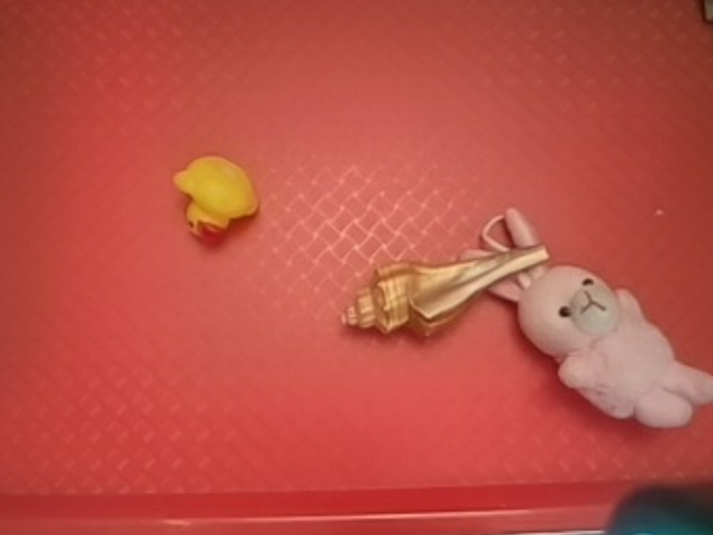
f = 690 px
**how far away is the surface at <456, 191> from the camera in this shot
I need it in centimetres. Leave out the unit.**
30.5

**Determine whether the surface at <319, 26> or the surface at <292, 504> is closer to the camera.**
surface at <292, 504>

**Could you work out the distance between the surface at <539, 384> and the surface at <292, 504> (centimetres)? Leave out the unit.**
11.4

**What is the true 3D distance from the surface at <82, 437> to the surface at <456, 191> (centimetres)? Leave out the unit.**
19.1

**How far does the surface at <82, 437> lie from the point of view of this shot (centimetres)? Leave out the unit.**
28.4

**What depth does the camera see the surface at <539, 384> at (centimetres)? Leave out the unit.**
28.8

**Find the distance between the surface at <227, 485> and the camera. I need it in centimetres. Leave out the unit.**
28.0

